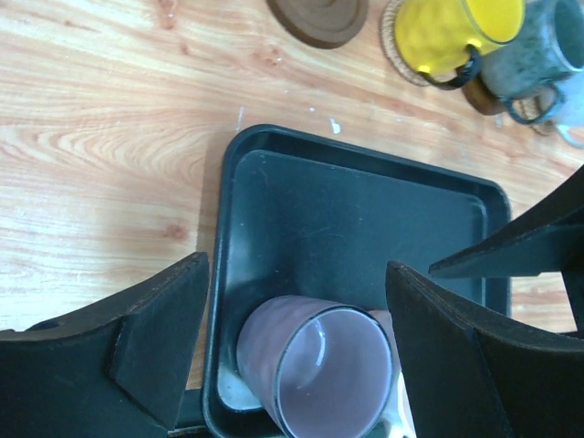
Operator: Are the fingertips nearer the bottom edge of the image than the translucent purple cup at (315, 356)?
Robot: no
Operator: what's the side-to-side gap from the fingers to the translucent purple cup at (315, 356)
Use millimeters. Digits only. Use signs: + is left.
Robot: -15
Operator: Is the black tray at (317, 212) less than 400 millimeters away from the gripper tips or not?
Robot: yes
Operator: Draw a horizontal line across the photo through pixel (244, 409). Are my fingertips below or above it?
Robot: above
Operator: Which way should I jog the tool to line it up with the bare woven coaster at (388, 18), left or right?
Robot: right
